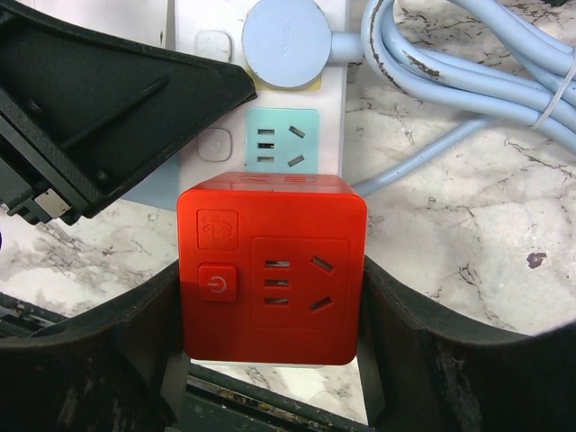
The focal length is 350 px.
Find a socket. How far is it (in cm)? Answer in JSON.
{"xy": [333, 135], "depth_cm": 16.1}
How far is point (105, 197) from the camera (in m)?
0.123
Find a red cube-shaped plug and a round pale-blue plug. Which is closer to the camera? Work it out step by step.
Red cube-shaped plug: pixel (271, 271), depth ≈ 10.9 cm
Round pale-blue plug: pixel (286, 40), depth ≈ 13.9 cm
Compare the depths: 10.9 < 13.9
Closer to the camera: red cube-shaped plug
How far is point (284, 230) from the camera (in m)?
0.106
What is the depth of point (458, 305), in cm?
20.1
